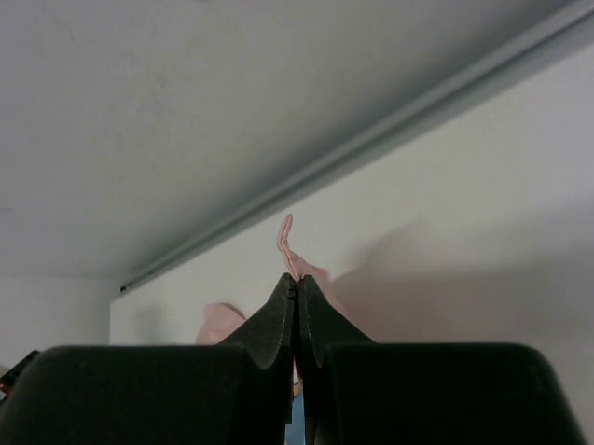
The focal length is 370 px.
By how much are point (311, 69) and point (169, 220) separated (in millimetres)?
321

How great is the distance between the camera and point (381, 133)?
285mm

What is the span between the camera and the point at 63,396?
3.1 cm

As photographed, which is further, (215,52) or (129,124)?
(129,124)

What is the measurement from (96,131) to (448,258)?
0.284 meters

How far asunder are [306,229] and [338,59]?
0.138 metres

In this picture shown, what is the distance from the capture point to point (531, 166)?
19.1 centimetres

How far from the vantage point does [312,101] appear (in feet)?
0.955

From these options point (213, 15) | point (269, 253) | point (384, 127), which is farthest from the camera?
point (269, 253)

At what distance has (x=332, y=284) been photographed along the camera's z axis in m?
0.286

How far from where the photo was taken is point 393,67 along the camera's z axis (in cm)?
26.3

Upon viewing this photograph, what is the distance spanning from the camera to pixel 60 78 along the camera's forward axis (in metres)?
0.242

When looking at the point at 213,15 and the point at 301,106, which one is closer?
the point at 213,15

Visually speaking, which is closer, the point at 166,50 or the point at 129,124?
the point at 166,50

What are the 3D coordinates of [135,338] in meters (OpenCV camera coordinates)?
(-0.268, 0.192, 0.608)

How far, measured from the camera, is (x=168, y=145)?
330 millimetres

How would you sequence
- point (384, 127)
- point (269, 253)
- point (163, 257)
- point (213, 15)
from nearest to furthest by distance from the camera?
point (213, 15) → point (384, 127) → point (269, 253) → point (163, 257)

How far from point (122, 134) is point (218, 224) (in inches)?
7.48

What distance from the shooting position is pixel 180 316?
48.4cm

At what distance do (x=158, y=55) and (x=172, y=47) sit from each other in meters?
0.012

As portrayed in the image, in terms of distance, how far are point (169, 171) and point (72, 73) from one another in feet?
0.474

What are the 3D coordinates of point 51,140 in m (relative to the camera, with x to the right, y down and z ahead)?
(-0.204, -0.068, 0.305)

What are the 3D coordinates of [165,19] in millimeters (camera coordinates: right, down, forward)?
(-75, -115, 208)
